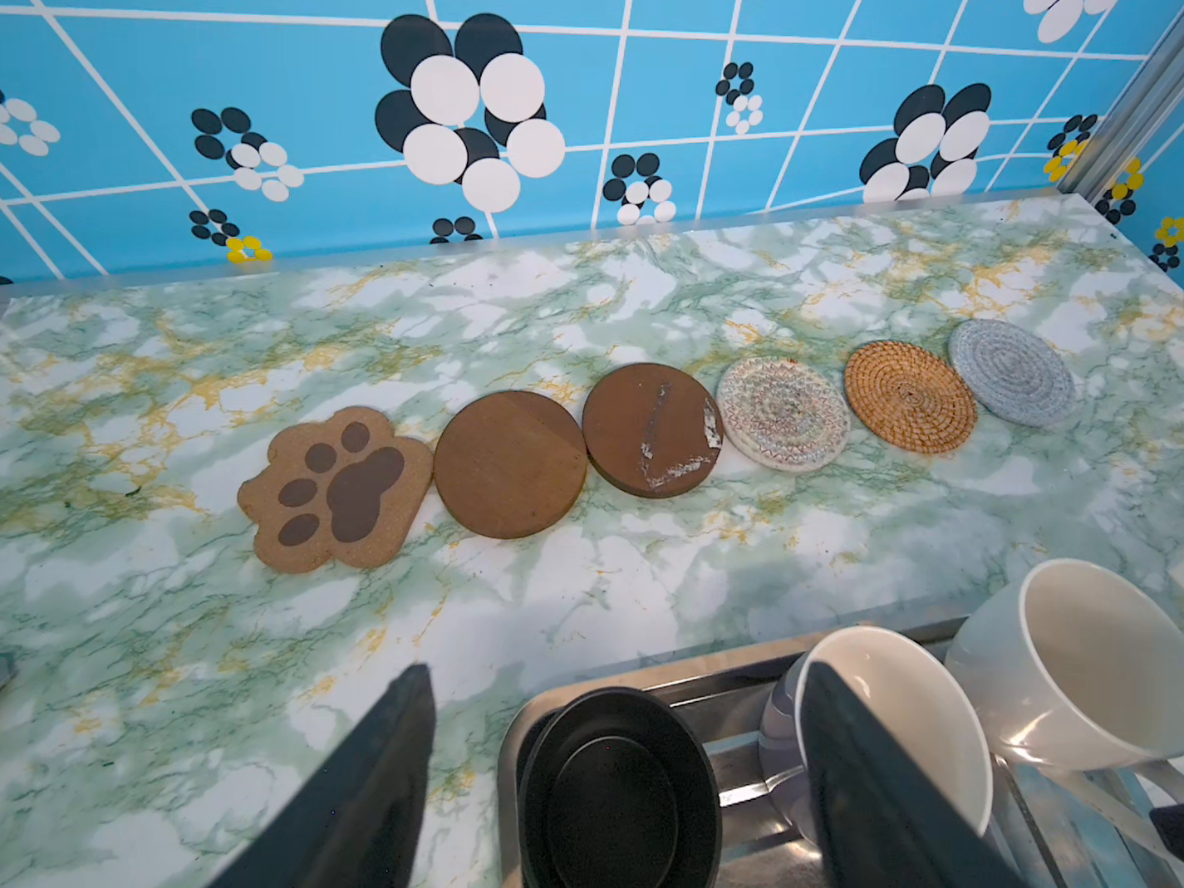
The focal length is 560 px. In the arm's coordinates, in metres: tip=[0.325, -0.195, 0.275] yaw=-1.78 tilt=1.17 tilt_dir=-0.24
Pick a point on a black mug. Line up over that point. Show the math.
Black mug: pixel (615, 799)
Going straight down, the gripper lands at: (573, 814)
Error right in the picture ≈ 0.021 m
Error up in the picture ≈ 0.006 m
Picture right, in the arm's axes = (cos(yaw), sin(yaw)) = (cos(-1.78), sin(-1.78)) = (-0.208, -0.978)
Picture up, in the arm's axes = (-sin(yaw), cos(yaw)) = (0.978, -0.208)
Move = error right * picture right + error up * picture up = 0.021 * (-0.208, -0.978) + 0.006 * (0.978, -0.208) = (0.001, -0.022) m
Goal = tip + move = (0.325, -0.195) + (0.001, -0.022) = (0.326, -0.217) m
Length of the move = sqrt(0.001^2 + (-0.022)^2) = 0.022 m
Already lined up (within 0.02 m)? 0.022 >= 0.02, so no
